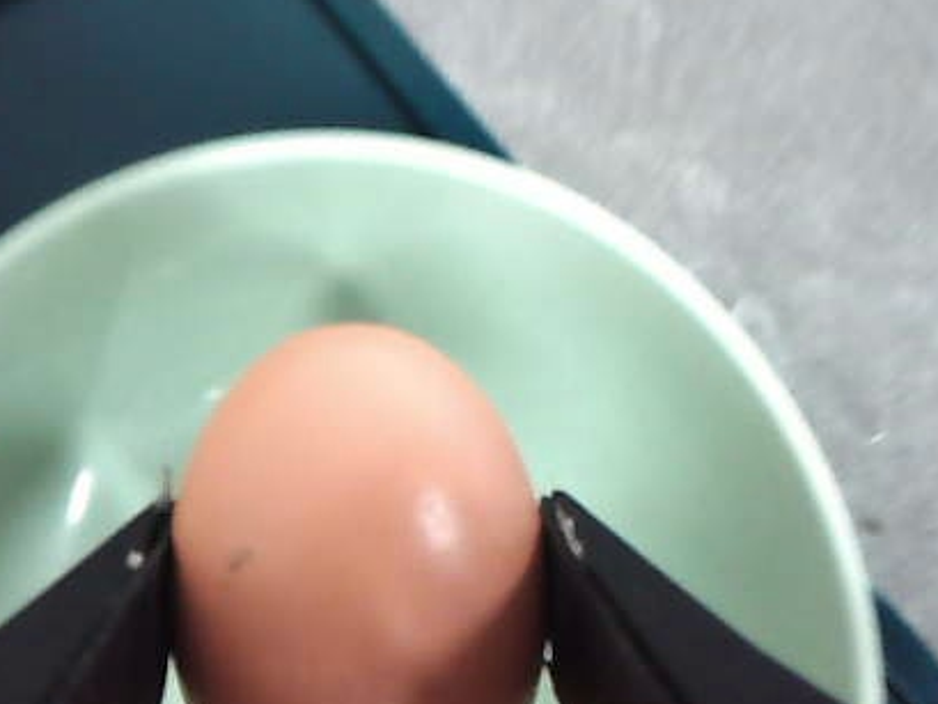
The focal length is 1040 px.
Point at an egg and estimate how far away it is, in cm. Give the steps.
Location: (356, 533)
Edges: (177, 582), (539, 570)
Apparent span = sqrt((539 - 177)^2 + (582 - 570)^2) = 362 px
Actual span ≈ 3.8 cm
Distance = focal length * actual span / apparent span = 1040 * 3.8 / 362 = 10.9 cm
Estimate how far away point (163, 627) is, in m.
0.110
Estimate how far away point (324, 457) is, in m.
0.105
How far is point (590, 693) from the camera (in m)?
0.102
